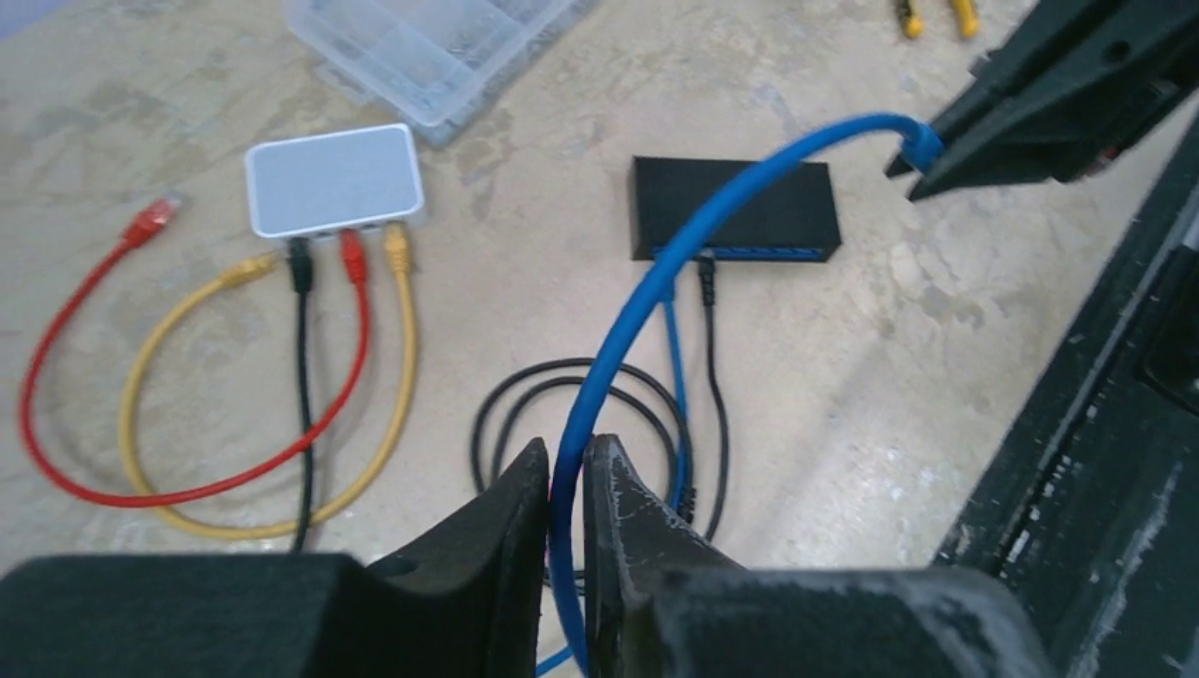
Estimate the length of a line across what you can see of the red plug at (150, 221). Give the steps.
True size ≈ 4.3 cm
Edge pixels: (124, 241), (181, 198)
Apparent size = √((181 − 124)² + (241 − 198)²) = 71 px
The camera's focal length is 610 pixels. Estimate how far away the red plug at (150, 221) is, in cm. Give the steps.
Depth = focal length × true size ÷ apparent size = 610 × 4.3 ÷ 71 = 36.9 cm
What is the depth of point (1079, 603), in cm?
36.7
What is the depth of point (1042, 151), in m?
0.266
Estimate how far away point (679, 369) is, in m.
0.388
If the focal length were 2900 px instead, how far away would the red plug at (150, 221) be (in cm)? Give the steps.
Depth = focal length × true size ÷ apparent size = 2900 × 4.3 ÷ 71 = 175.6 cm
